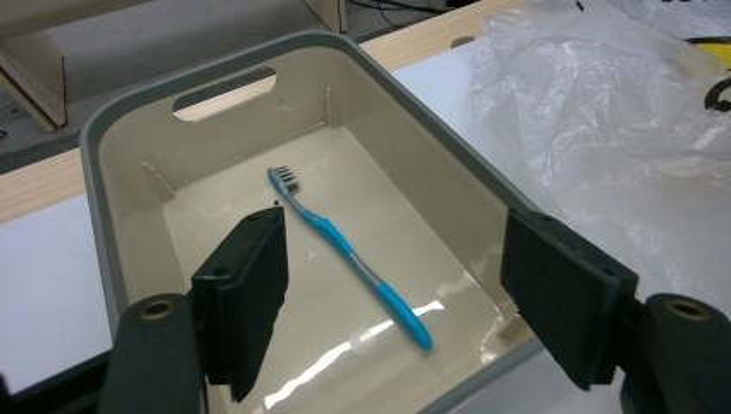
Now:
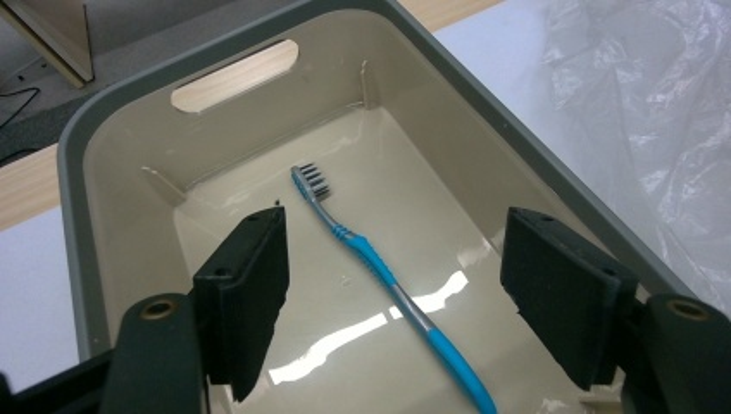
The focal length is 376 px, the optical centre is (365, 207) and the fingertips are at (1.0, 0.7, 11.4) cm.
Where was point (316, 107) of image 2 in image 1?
[289, 125]
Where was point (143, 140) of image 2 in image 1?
[146, 141]
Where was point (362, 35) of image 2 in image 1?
[327, 67]
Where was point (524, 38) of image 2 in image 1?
[455, 77]
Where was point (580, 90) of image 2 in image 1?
[492, 108]
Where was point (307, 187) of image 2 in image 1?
[281, 182]
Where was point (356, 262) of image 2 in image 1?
[320, 237]
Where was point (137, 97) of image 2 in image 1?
[145, 103]
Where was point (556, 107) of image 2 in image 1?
[477, 121]
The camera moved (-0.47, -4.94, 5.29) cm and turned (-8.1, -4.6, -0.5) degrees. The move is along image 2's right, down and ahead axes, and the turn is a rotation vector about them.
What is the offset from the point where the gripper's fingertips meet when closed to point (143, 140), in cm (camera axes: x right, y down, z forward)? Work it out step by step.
Same point in image 1: (146, 141)
Lens distortion: small
With the camera's turn undone = (146, 141) rotated by (8.1, 4.6, 0.5) degrees = (179, 87)
Disparity in y = 87 − 140 = -53 px
Pixels from centre = 87 − 207 = -120 px
Depth = (focal length × move down − pixels from centre × move ahead) ÷ disparity = (376 × (-4.94) − (-120) × 5.29) ÷ (-53) = (-1857.44 − (-634.8)) ÷ (-53) = -1222.64 ÷ (-53) = 23.1 cm
Right of the camera ≈ -13.8 cm
Down from the camera ≈ -4.2 cm
From the fingertips = (right, down, depth) − fingertips = (-13.8, -4.2, 23.1) − (1.0, 0.7, 11.4) = (-14.8, -4.9, 11.7) cm
If I closed now, would that point be between the fingertips? no
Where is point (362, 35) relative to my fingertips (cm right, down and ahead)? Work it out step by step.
Same point in image 1: (327, 67)
Lens distortion: small
With the camera's turn undone = (327, 67) rotated by (8.1, 4.6, 0.5) degrees = (357, 3)
Disparity in y = 3 − 35 = -32 px
Pixels from centre = 3 − 207 = -204 px
Depth = (focal length × move down − pixels from centre × move ahead) ÷ disparity = (376 × (-4.94) − (-204) × 5.29) ÷ (-32) = (-1857.44 − (-1079.16)) ÷ (-32) = -778.28 ÷ (-32) = 24.3 cm
Right of the camera ≈ -0.1 cm
Down from the camera ≈ -11.3 cm
From the fingertips = (right, down, depth) − fingertips = (-0.1, -11.3, 24.3) − (1.0, 0.7, 11.4) = (-1.1, -12.0, 12.9) cm
If I closed now, would that point be between the fingertips? no
